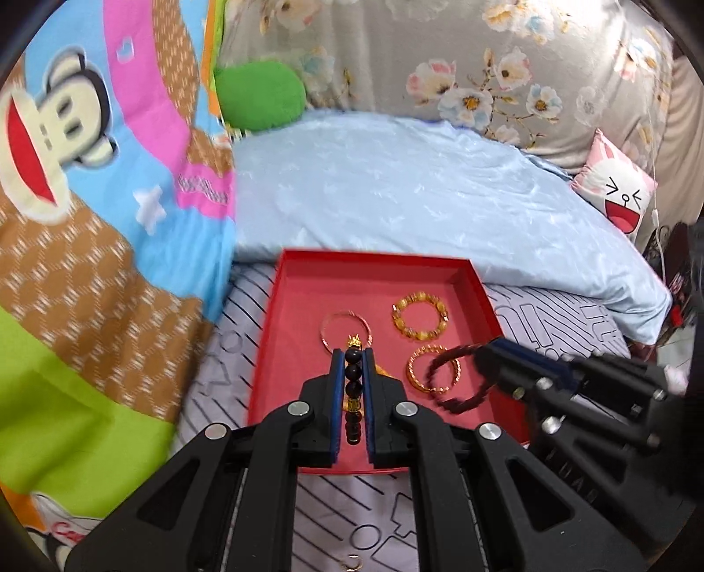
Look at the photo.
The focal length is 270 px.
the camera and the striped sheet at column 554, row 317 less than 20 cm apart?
no
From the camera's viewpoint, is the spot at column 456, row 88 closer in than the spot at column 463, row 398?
no
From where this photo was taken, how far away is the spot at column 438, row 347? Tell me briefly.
28.4 cm, roughly.
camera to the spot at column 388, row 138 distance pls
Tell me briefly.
I'd say 71.2 cm.
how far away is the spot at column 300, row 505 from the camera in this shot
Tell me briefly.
Around 16.7 cm.
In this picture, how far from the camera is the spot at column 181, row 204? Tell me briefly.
33.2 cm or so.
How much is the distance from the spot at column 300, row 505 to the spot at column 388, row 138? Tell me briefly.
Around 83.7 cm.
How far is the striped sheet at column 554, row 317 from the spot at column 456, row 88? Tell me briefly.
Around 88.2 cm.
